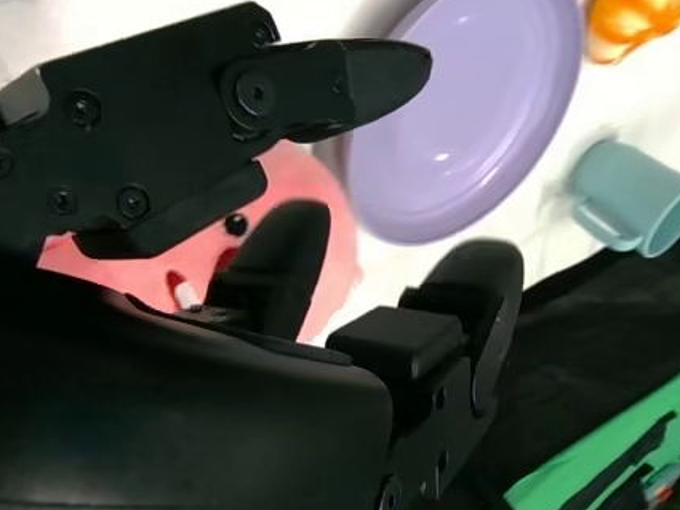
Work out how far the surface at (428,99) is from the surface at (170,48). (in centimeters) 32.7 centimeters
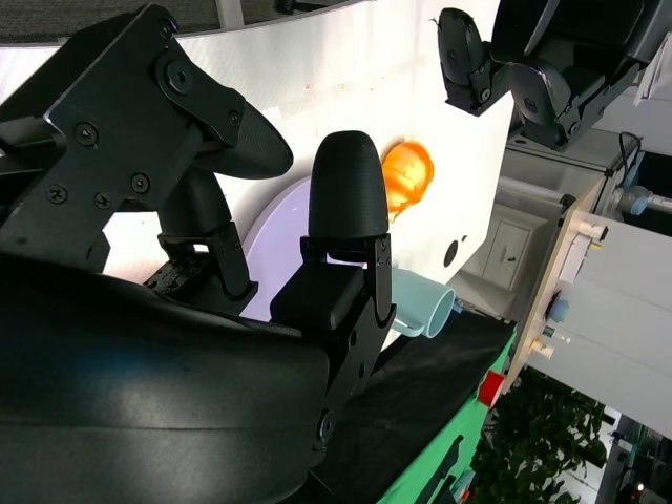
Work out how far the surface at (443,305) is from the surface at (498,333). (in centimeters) 70.5 centimeters
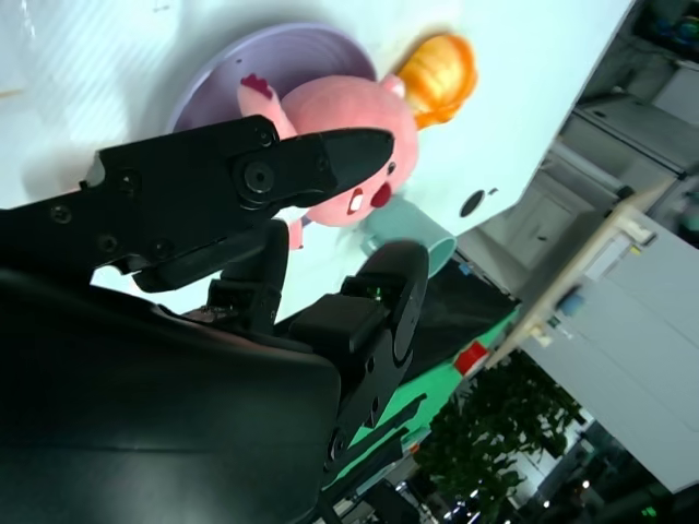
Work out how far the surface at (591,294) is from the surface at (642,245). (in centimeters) 35.8 centimeters
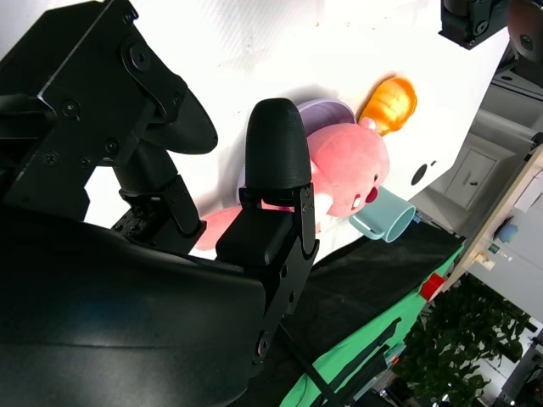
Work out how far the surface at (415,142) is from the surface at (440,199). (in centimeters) 183.7 centimeters
